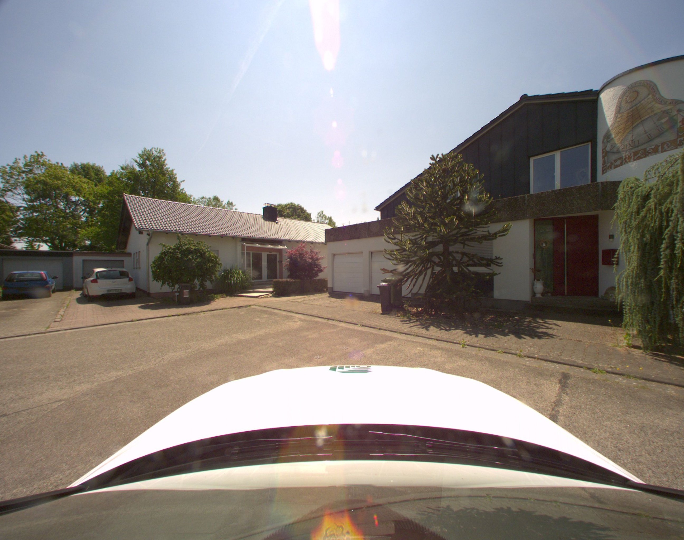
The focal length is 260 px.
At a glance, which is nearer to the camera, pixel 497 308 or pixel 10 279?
pixel 497 308

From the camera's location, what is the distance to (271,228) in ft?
66.6

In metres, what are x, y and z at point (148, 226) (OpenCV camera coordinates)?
(-10.30, -2.16, 13.33)

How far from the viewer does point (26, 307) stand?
10.8 meters

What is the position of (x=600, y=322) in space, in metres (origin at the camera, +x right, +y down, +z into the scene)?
(6.04, 1.28, 6.08)

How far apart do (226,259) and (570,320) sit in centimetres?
1683

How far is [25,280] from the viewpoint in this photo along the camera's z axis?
13.3 metres

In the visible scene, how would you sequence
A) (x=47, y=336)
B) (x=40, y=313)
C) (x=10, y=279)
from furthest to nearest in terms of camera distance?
(x=10, y=279)
(x=40, y=313)
(x=47, y=336)

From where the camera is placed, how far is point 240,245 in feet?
54.8

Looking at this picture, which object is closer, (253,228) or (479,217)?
(479,217)

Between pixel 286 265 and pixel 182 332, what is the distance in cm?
1043

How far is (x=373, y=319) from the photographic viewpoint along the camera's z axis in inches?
291

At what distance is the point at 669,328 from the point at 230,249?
1807 centimetres

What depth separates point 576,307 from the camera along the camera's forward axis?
705 cm

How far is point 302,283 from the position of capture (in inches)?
625

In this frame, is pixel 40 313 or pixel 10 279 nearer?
pixel 40 313

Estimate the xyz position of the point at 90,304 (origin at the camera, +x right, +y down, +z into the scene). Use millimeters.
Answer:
(-11484, 1570, 11455)

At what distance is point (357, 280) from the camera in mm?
13298

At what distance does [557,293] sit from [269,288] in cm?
1385

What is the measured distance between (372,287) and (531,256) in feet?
21.4

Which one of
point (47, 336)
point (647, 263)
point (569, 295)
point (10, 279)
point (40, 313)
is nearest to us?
point (647, 263)

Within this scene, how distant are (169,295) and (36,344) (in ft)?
31.0

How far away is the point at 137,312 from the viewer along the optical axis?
9539 millimetres
